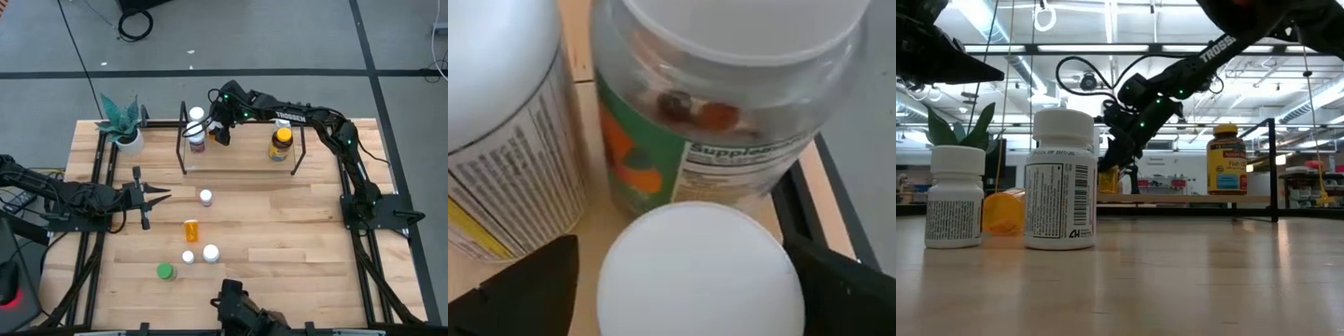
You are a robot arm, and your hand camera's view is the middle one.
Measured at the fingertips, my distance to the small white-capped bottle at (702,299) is 0.9 in.
